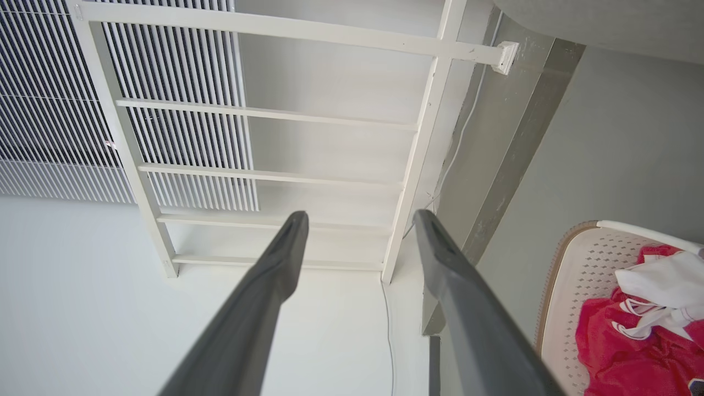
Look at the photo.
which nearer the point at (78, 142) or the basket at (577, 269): basket at (577, 269)
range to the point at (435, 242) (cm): 8.8
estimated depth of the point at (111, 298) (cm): 97.1
